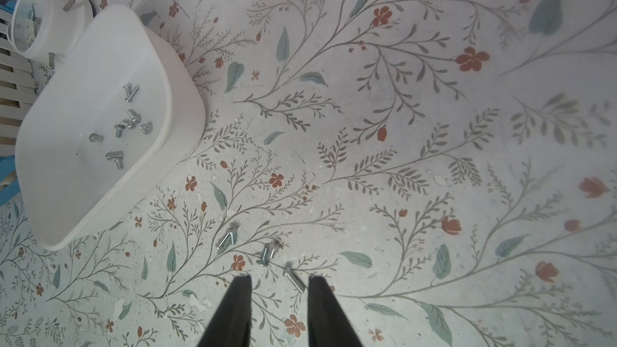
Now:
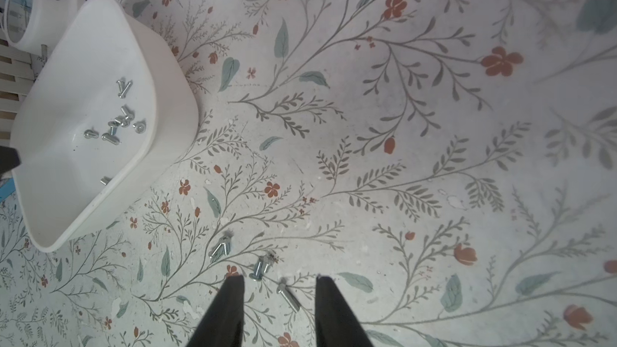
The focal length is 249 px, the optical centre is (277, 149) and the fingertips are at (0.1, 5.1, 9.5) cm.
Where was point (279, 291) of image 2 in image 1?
[285, 274]
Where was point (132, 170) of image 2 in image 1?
[144, 165]
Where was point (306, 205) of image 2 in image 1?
[308, 192]
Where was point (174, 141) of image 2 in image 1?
[182, 139]
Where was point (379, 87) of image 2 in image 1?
[371, 84]
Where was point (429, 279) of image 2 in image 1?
[421, 251]
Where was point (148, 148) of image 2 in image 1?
[162, 143]
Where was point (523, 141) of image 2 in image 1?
[493, 124]
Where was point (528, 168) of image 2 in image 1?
[499, 146]
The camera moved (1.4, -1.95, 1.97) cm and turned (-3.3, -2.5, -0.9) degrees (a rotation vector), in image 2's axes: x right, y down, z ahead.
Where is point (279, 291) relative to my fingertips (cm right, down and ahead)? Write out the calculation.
Same point in image 1: (285, 274)
Lens distortion: small
With the camera's turn undone = (285, 274) rotated by (3.3, 2.5, 0.9) degrees = (294, 257)
Parallax in y = 257 - 291 = -34 px
Pixels from centre = 257 - 149 = 108 px
Depth = (focal length * move down - pixels from centre * move ahead) / parallax = (249 * (-1.95) - 108 * 1.97) / (-34) = (-485.55 - 212.76) / (-34) = -698.31 / (-34) = 20.5 cm
Right of the camera: about 0.1 cm
Down from the camera: about 10.8 cm
From the fingertips = (right, down, depth) - fingertips = (0.1, 10.8, 20.5) - (0.1, 5.1, 9.5) = (0.0, 5.7, 11.0) cm
If I closed now, would that point be between the fingertips? no
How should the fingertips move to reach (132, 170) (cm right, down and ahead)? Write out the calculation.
Same point in image 1: (144, 165)
Lens distortion: small
With the camera's turn undone = (144, 165) rotated by (3.3, 2.5, 0.9) degrees = (158, 148)
Parallax in x = 158 - 132 = 26 px
Pixels from centre = 158 - 277 = -119 px
Depth = (focal length * move right - pixels from centre * move ahead) / parallax = (249 * 1.4 - (-119) * 1.97) / 26 = (348.6 - (-234.43)) / 26 = 583.03 / 26 = 22.4 cm
Right of the camera = (x - centre x) * depth / focal length = (132 - 277) * 22.4 / 249 = -13.0 cm
Down from the camera = (y - centre y) * depth / focal length = (170 - 149) * 22.4 / 249 = 1.9 cm
From the fingertips = (right, down, depth) - fingertips = (-13.0, 1.9, 22.4) - (0.1, 5.1, 9.5) = (-13.1, -3.2, 12.9) cm
If I closed now, would that point be between the fingertips? no
